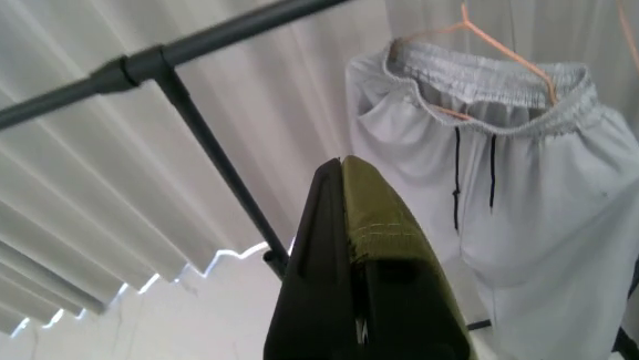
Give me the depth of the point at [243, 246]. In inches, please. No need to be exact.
That's 61 in.
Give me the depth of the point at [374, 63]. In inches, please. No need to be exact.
That's 20 in.
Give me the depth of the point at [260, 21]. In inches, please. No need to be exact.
That's 13 in.
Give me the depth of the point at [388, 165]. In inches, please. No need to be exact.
That's 26 in.
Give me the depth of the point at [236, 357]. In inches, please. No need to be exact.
That's 51 in.
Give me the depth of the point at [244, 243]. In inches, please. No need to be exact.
That's 60 in.
